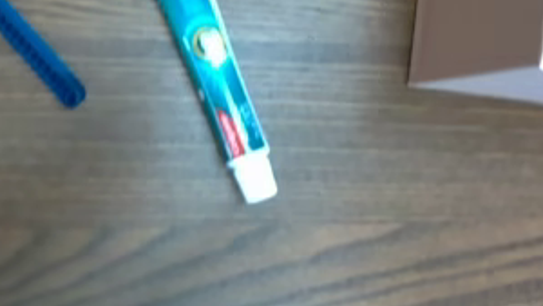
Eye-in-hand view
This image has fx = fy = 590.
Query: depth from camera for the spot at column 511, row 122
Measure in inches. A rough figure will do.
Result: Roughly 13 inches.
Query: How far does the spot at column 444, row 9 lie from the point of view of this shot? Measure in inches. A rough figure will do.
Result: Roughly 11 inches.
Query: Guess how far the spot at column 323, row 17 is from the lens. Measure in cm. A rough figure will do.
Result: Roughly 30 centimeters.
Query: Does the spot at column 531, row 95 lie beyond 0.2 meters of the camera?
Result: Yes.
